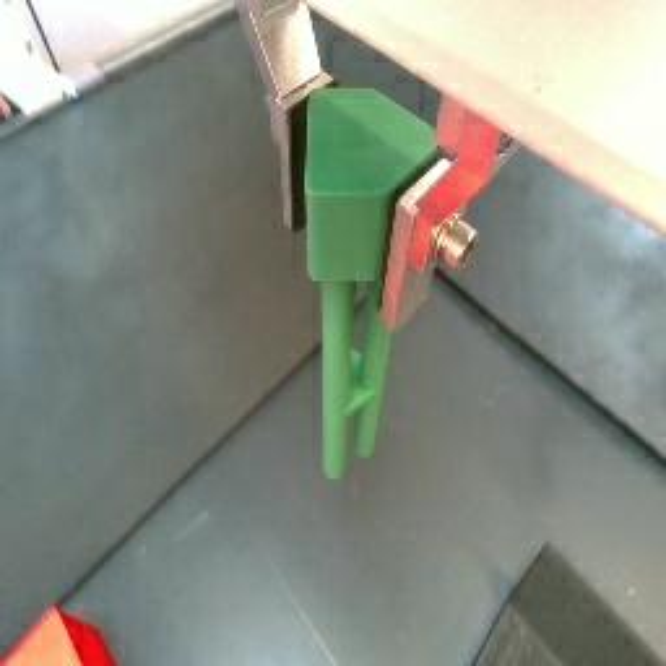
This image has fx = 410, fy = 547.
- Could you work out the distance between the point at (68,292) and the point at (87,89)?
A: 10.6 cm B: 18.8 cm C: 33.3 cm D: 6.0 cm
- A
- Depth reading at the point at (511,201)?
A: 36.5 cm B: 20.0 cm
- A
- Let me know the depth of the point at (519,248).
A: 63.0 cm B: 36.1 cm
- B
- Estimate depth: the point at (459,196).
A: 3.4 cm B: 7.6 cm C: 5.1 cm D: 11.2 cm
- D
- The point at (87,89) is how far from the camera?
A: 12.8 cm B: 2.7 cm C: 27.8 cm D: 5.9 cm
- C
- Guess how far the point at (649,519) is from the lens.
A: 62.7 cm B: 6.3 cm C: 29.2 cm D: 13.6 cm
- C
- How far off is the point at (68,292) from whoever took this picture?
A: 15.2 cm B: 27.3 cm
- B
